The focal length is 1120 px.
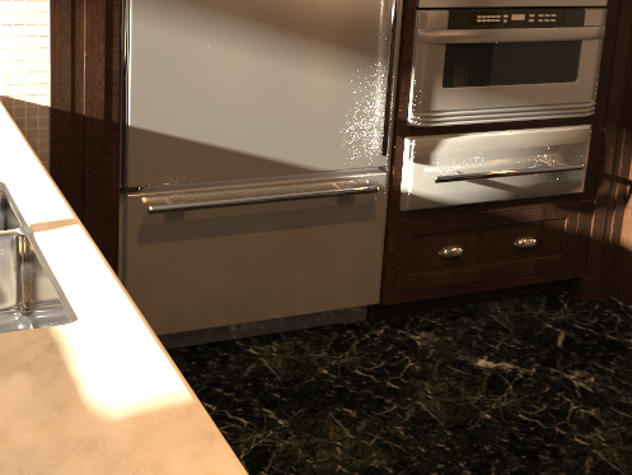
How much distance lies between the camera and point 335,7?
344cm

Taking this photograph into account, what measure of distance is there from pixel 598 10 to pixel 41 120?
75.6 inches

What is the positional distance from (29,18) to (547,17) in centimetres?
172

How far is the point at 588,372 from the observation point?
147 inches

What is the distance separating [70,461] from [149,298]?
208cm

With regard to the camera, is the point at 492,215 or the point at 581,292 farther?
the point at 581,292

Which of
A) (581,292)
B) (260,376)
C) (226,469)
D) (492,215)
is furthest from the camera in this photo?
(581,292)

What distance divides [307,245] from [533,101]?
0.94 metres

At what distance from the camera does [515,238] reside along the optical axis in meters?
4.06

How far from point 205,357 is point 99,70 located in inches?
40.4

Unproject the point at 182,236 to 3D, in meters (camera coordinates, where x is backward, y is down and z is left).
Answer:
(-3.51, -0.01, 0.41)

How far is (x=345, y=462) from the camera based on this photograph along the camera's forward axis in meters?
3.17

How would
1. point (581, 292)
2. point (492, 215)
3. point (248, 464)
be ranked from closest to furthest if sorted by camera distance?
point (248, 464)
point (492, 215)
point (581, 292)

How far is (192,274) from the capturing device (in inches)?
141

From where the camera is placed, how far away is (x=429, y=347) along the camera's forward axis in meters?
3.86

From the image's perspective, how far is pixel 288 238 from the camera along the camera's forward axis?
144 inches

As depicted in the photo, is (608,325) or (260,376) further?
(608,325)

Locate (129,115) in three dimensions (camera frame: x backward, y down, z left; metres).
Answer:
(-3.30, -0.36, 0.55)

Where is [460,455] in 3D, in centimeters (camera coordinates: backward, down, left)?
(-324, 61, -41)

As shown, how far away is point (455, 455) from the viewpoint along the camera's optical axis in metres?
3.23

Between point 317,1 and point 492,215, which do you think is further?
point 492,215

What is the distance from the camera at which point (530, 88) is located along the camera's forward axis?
150 inches

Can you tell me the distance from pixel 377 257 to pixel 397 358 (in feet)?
1.12
